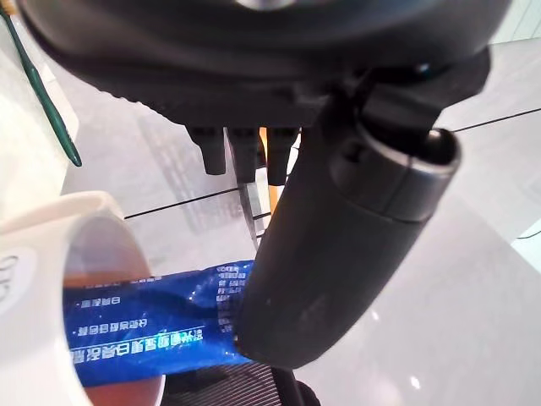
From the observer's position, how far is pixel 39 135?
0.304 meters

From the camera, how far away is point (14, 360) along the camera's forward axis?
6.3 cm

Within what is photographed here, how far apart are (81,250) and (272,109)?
10.8 cm

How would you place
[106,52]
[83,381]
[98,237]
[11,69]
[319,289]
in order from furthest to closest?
1. [11,69]
2. [98,237]
3. [83,381]
4. [319,289]
5. [106,52]

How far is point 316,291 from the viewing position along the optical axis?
0.065 meters

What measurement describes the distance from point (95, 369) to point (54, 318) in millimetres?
28

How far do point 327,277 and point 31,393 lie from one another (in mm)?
84

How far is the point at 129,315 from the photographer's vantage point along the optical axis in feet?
0.325

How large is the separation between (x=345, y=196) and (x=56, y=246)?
0.327 feet

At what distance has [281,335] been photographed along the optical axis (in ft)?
0.273

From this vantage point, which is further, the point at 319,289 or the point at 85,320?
the point at 85,320

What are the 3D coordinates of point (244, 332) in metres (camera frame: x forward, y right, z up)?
(0.095, -0.010, -0.045)

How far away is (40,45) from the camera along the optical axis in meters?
0.051

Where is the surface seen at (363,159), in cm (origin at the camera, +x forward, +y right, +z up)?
(4.6, 1.7, 0.9)

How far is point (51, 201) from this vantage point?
0.157 m

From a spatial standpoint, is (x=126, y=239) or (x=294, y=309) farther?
(x=126, y=239)

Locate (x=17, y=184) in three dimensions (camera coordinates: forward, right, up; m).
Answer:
(0.254, -0.256, 0.027)

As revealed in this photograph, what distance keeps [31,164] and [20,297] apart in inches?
11.76

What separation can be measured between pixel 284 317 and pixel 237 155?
0.301 ft

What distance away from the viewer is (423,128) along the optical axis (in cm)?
4.6

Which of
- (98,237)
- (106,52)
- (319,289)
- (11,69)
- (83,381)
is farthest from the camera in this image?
(11,69)

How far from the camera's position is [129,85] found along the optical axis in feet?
0.173

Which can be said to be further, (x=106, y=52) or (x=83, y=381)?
(x=83, y=381)
